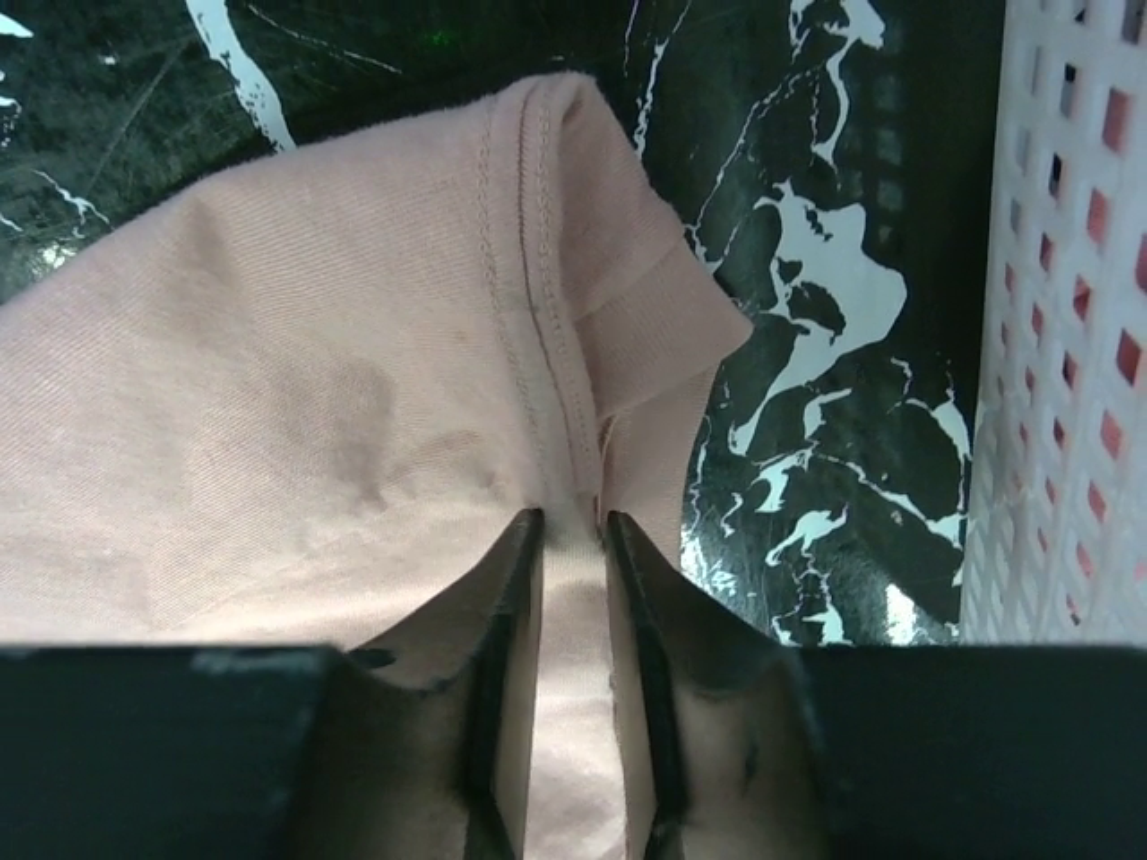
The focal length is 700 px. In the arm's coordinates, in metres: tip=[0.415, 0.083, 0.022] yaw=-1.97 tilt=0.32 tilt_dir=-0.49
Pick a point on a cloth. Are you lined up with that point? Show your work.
Cloth: at (289, 398)
Going straight down, the gripper lands at: (572, 529)
Offset right in the picture ≈ -0.052 m
Offset up in the picture ≈ 0.033 m
Picture right, in the arm's axes = (cos(yaw), sin(yaw)) = (cos(-1.97), sin(-1.97)) = (-0.389, -0.921)
Picture up, in the arm's axes = (-sin(yaw), cos(yaw)) = (0.921, -0.389)
Move = offset right × picture right + offset up × picture up = -0.052 × (-0.389, -0.921) + 0.033 × (0.921, -0.389) = (0.051, 0.035) m
Target = tip + move = (0.415, 0.083) + (0.051, 0.035) = (0.466, 0.118) m
Length of the move = √(0.051² + 0.035²) = 0.062 m
Lined up (within 0.02 m)? 0.062 ≥ 0.02, so no
